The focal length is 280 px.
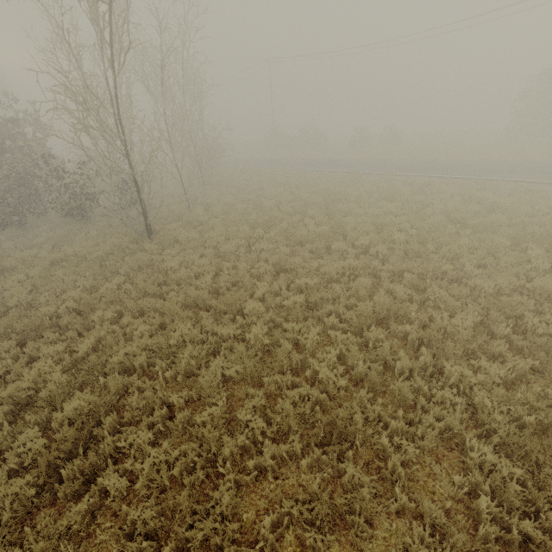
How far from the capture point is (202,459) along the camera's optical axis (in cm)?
434

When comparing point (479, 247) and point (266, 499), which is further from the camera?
point (479, 247)

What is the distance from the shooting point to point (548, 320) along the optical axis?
6191 millimetres

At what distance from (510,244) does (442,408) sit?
7655 millimetres

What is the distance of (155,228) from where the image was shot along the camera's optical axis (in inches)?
559

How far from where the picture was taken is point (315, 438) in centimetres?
430

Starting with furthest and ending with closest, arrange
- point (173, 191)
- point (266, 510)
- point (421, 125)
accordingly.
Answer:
1. point (421, 125)
2. point (173, 191)
3. point (266, 510)

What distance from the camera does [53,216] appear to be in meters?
19.2

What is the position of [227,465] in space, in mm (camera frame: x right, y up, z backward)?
(-707, -2746, -4004)

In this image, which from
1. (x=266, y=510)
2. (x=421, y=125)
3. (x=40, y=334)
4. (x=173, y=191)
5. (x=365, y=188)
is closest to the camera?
(x=266, y=510)

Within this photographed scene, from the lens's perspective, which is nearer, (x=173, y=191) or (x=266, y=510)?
(x=266, y=510)

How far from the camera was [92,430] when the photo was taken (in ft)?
16.4

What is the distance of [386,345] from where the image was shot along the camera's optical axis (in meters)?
5.98

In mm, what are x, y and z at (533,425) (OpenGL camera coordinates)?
(3997, -2323, -4285)

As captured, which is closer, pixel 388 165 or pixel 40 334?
pixel 40 334

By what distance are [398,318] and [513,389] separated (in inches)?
92.8

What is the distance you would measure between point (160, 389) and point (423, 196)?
49.0ft

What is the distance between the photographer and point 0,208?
16.0 metres

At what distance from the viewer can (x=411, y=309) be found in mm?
6734
